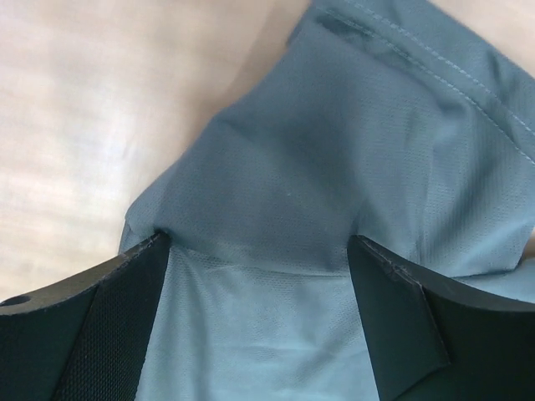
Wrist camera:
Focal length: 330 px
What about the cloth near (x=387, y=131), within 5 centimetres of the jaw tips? No
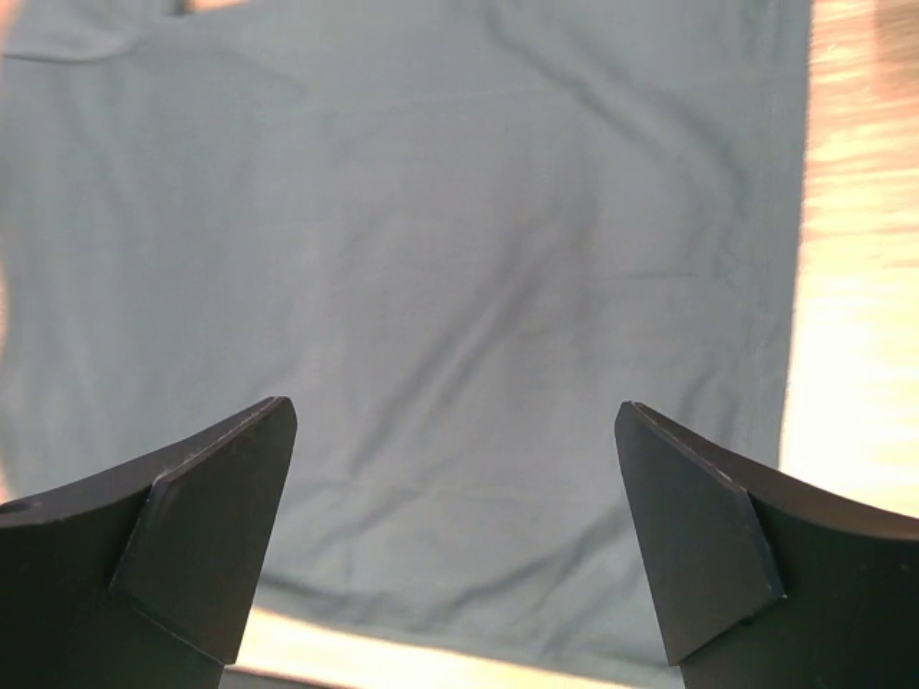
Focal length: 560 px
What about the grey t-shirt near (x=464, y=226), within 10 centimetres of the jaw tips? No
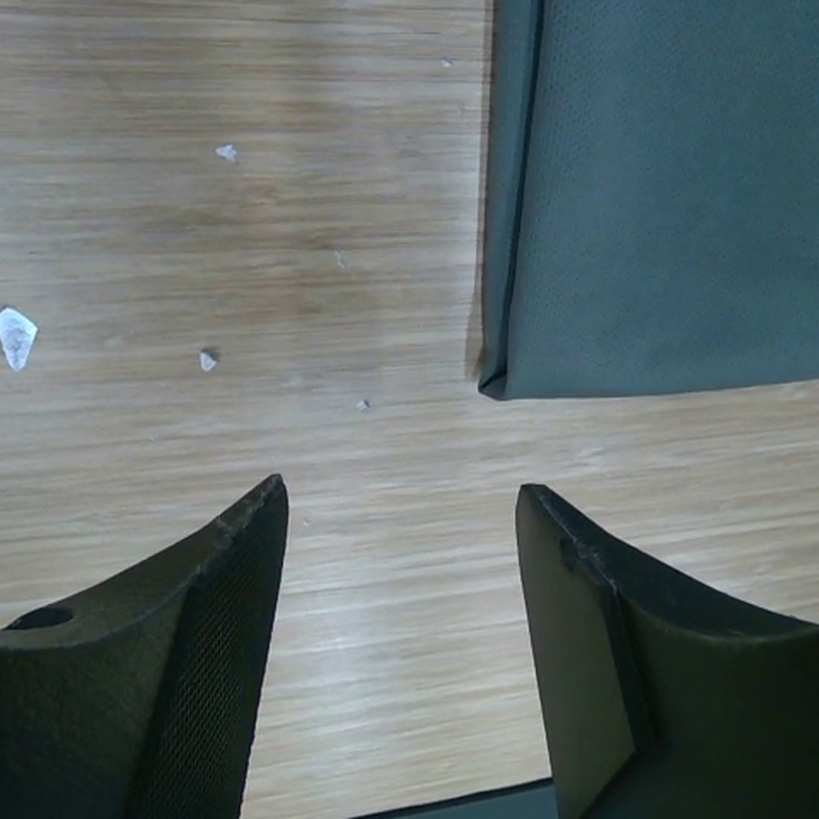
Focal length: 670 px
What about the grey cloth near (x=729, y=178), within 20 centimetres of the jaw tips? Yes
